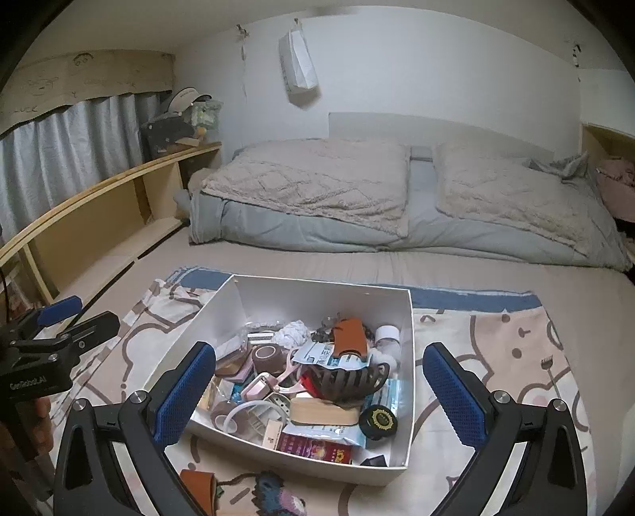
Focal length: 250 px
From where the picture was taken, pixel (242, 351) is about 0.320 m away.
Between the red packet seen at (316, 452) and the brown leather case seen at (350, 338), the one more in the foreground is the red packet.
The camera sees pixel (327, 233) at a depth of 0.735 m.
